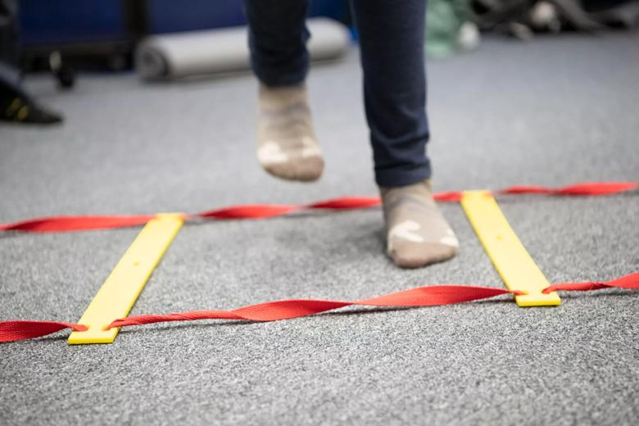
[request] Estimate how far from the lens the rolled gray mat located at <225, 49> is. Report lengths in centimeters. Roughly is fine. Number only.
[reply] 295
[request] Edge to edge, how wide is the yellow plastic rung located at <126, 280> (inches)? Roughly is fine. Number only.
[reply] 2
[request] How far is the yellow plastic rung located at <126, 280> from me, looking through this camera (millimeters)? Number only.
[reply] 1433
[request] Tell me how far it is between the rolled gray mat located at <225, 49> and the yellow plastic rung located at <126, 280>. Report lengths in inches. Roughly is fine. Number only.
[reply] 64
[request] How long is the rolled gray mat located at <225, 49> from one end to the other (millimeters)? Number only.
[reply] 604
